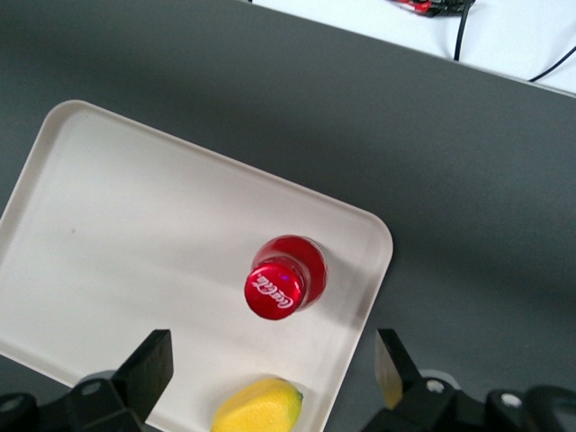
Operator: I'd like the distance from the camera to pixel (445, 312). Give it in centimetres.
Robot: 33.1 centimetres
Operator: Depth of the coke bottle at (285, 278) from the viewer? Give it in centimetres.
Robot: 20.4 centimetres
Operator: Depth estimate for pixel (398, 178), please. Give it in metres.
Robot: 0.342 metres
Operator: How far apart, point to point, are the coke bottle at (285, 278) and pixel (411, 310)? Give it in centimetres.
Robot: 18.3 centimetres
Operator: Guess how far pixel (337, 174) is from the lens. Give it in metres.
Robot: 0.346 metres
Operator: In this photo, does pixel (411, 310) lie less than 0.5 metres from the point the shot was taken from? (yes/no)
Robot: Yes
